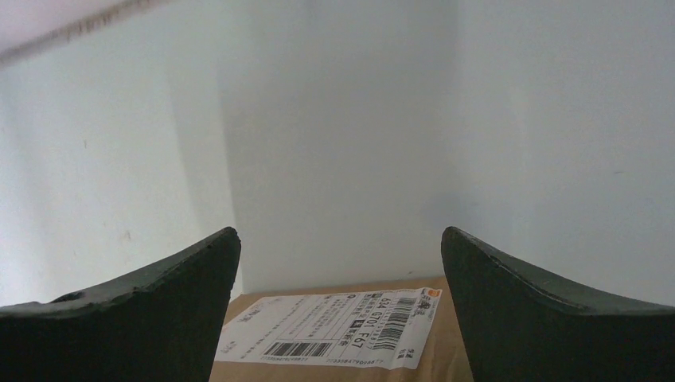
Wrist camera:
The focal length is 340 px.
Prompt: what is the distance from camera to the surface at (130, 72) minus the distance to the surface at (125, 354)
[m] Return JSON.
Response: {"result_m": 0.200}

Prompt: What's the depth to the surface at (183, 231)? [m] Return JSON.
Response: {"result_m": 0.282}

Prompt: So how far away from us is the surface at (288, 233) in this picture? [m] Return JSON.
Response: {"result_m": 0.249}

Prompt: Checking: how far is the surface at (449, 72) from the surface at (584, 76)? [m] Return JSON.
Response: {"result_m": 0.067}

